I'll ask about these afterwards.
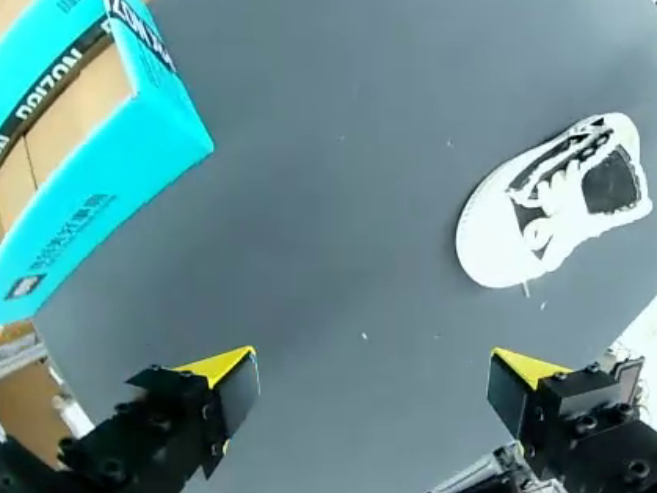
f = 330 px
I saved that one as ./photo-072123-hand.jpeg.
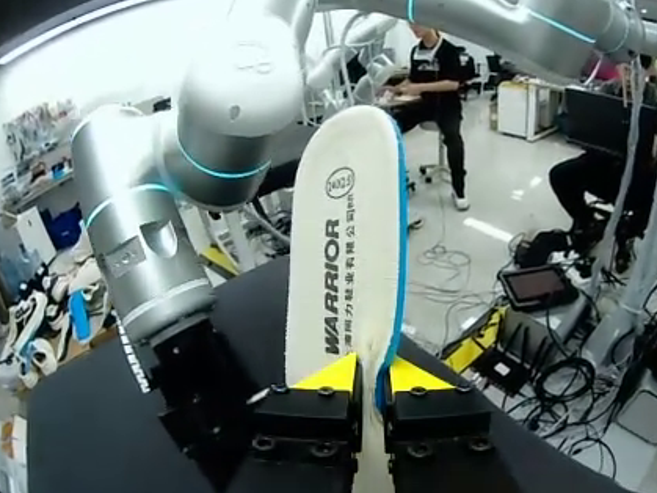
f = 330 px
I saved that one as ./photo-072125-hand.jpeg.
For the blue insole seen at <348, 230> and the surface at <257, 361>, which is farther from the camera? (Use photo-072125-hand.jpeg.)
The surface at <257, 361> is the farther one.

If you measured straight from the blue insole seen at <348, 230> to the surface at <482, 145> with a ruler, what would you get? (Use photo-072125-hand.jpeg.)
The distance is about 145.0 inches.

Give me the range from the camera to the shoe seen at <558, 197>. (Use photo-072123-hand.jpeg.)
Depth: 8.5 inches.

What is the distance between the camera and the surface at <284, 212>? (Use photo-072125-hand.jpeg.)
87.4 inches or so.

